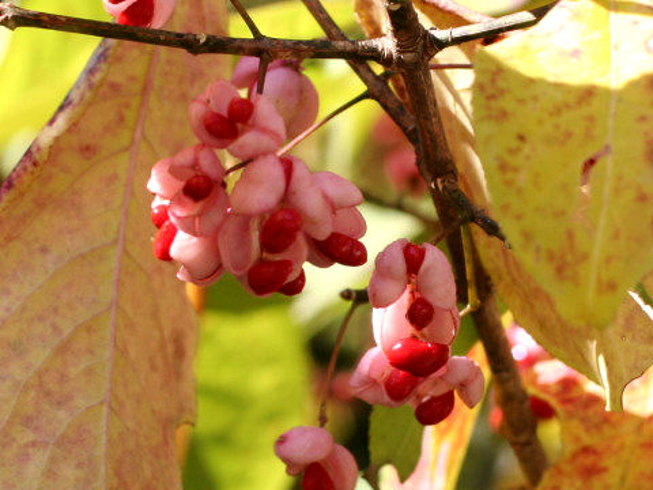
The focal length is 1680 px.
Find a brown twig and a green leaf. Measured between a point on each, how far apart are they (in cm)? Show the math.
Brown twig: at (508, 384), depth ~ 19.5 cm
Green leaf: at (395, 438), depth ~ 20.0 cm
Difference across the image ~ 1.5 cm
Depth difference = 20.0 - 19.5 = 0.5 cm
Total distance = sqrt(difference across the image**2 + depth difference**2) = sqrt(1.5**2 + 0.5**2) = 1.6 cm
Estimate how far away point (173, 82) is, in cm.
18.9
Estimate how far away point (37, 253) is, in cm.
17.9
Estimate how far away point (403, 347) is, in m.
0.16
